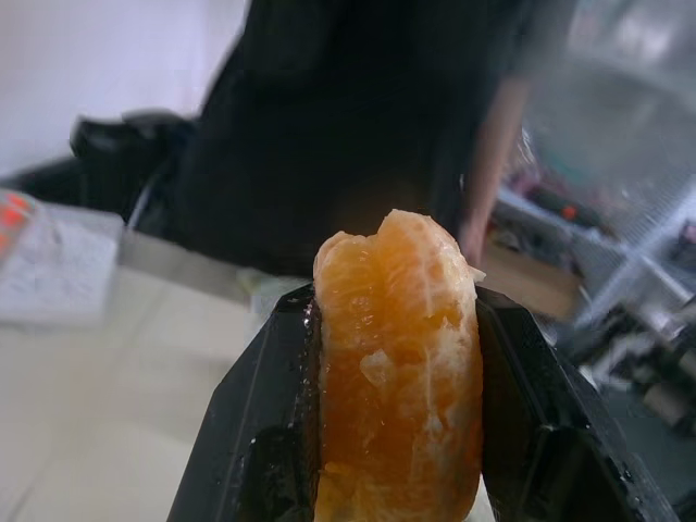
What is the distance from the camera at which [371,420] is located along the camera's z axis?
7.2cm

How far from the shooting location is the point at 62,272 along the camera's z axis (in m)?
0.427

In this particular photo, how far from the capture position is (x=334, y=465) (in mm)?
74

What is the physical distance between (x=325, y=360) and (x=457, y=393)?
0.023 metres

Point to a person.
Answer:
(358, 120)

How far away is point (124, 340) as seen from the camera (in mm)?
411

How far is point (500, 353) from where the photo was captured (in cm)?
7.0

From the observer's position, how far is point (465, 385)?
0.236ft

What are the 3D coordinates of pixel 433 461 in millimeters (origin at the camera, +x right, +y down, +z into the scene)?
(14, 32, 69)

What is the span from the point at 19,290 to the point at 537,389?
1.518 feet

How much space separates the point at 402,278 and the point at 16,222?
0.533m

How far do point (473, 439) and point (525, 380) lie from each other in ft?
0.051

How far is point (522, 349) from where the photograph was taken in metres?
0.069

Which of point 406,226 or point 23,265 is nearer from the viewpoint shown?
point 406,226

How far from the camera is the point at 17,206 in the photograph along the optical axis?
1.563 ft

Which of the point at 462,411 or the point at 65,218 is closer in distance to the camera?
the point at 462,411

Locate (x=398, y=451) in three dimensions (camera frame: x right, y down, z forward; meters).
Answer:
(0.009, 0.031, 0.070)

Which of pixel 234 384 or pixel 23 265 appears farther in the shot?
pixel 23 265
